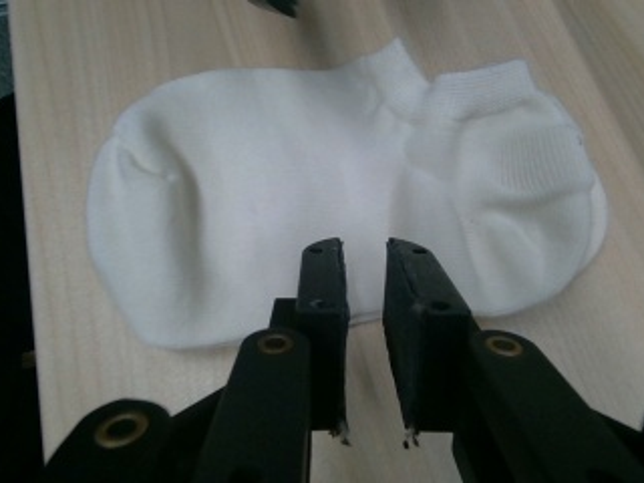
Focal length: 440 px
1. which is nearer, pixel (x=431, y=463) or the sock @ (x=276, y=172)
pixel (x=431, y=463)
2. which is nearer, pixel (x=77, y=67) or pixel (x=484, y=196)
pixel (x=484, y=196)
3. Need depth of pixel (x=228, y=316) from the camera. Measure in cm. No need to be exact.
13 cm
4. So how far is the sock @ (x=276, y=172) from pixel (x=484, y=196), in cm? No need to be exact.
7 cm
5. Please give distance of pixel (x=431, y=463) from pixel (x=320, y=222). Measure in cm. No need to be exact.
8 cm
